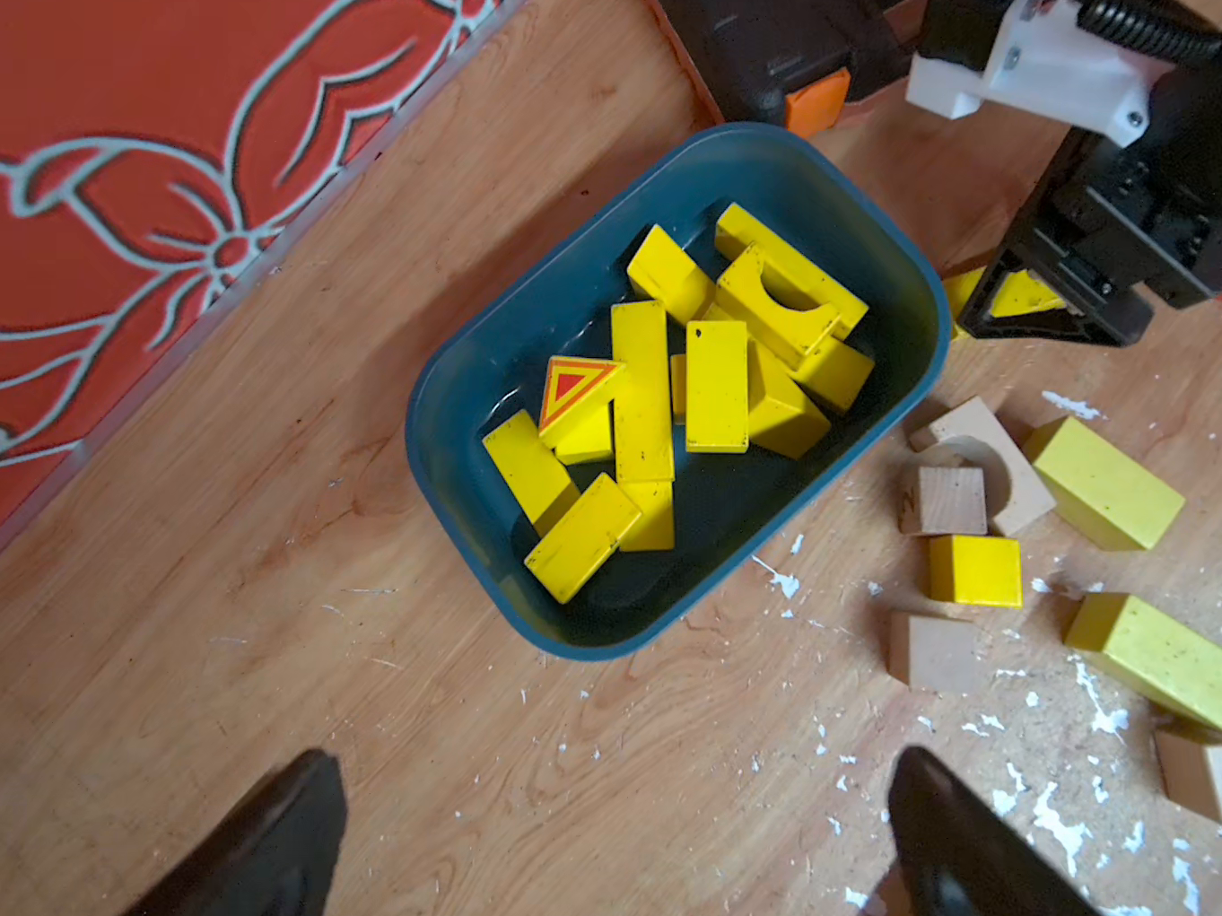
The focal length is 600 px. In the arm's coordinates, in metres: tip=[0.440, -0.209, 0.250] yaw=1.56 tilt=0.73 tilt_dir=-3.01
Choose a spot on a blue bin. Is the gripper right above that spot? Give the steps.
Blue bin: pixel (759, 168)
Where the gripper would land: (668, 655)
Gap right in the picture ≈ 0.057 m
Gap up in the picture ≈ 0.232 m
Picture right, in the arm's axes = (cos(yaw), sin(yaw)) = (cos(1.56), sin(1.56)) = (0.011, 1.000)
Picture up, in the arm's axes = (-sin(yaw), cos(yaw)) = (-1.000, 0.011)
Move = gap right * picture right + gap up * picture up = 0.057 * (0.011, 1.000) + 0.232 * (-1.000, 0.011) = (-0.231, 0.060) m
Goal = tip + move = (0.440, -0.209) + (-0.231, 0.060) = (0.209, -0.149) m
Distance to move = sqrt((-0.231)^2 + 0.060^2) = 0.239 m
Lined up (within 0.02 m)? 0.239 >= 0.02, so no
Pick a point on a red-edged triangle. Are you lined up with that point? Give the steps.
Red-edged triangle: pixel (580, 377)
Where the gripper would land: (668, 655)
Gap right in the picture ≈ -0.036 m
Gap up in the picture ≈ 0.124 m
Picture right, in the arm's axes = (cos(yaw), sin(yaw)) = (cos(1.56), sin(1.56)) = (0.011, 1.000)
Picture up, in the arm's axes = (-sin(yaw), cos(yaw)) = (-1.000, 0.011)
Move = gap right * picture right + gap up * picture up = -0.036 * (0.011, 1.000) + 0.124 * (-1.000, 0.011) = (-0.124, -0.035) m
Goal = tip + move = (0.440, -0.209) + (-0.124, -0.035) = (0.316, -0.244) m
Distance to move = sqrt((-0.124)^2 + (-0.035)^2) = 0.129 m
Lined up (within 0.02 m)? 0.129 >= 0.02, so no
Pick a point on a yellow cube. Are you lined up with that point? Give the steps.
Yellow cube: pixel (974, 563)
Where the gripper would land: (668, 655)
Gap right in the picture ≈ 0.144 m
Gap up in the picture ≈ 0.041 m
Picture right, in the arm's axes = (cos(yaw), sin(yaw)) = (cos(1.56), sin(1.56)) = (0.011, 1.000)
Picture up, in the arm's axes = (-sin(yaw), cos(yaw)) = (-1.000, 0.011)
Move = gap right * picture right + gap up * picture up = 0.144 * (0.011, 1.000) + 0.041 * (-1.000, 0.011) = (-0.039, 0.144) m
Goal = tip + move = (0.440, -0.209) + (-0.039, 0.144) = (0.401, -0.065) m
Distance to move = sqrt((-0.039)^2 + 0.144^2) = 0.149 m
Lined up (within 0.02 m)? 0.149 >= 0.02, so no
